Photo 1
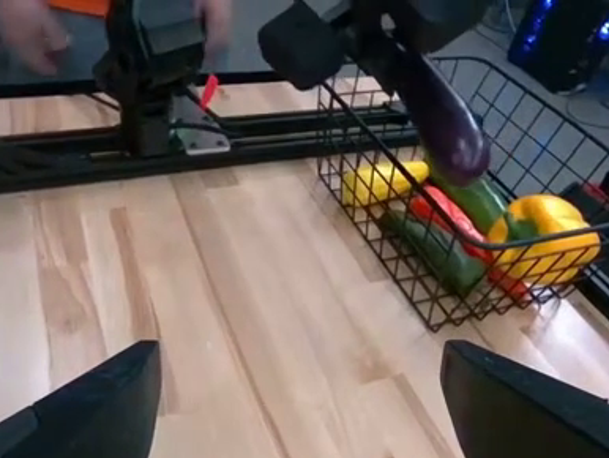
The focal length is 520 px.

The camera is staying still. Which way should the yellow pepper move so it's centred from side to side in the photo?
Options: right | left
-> left
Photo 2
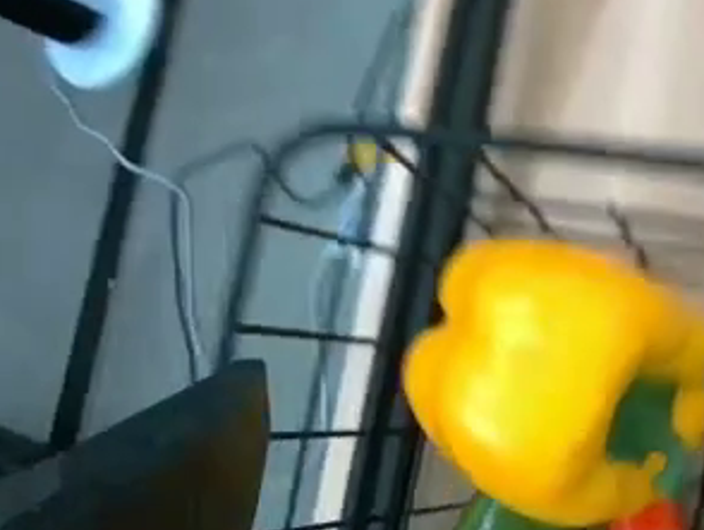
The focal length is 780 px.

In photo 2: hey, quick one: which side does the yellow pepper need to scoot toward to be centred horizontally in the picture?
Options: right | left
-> left
